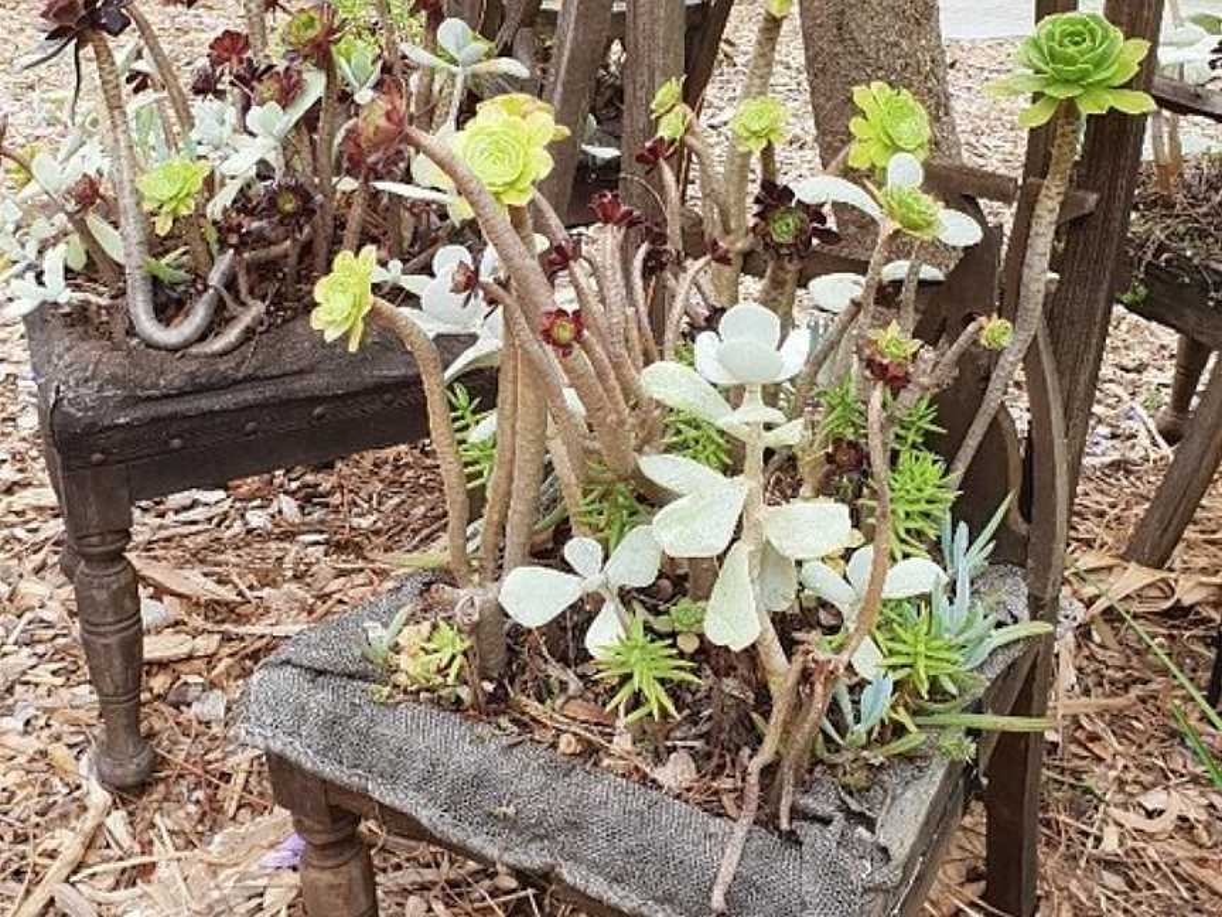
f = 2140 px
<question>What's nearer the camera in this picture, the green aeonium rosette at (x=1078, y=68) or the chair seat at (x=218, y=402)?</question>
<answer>The green aeonium rosette.</answer>
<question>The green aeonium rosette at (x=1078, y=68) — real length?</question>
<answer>About 0.4 ft.</answer>
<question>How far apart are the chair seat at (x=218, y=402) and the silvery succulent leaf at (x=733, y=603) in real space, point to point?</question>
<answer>About 2.7 ft.</answer>
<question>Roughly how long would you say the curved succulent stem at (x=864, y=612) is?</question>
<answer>About 1.0 ft.</answer>
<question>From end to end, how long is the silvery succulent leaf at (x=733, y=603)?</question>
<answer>About 0.2 ft.</answer>
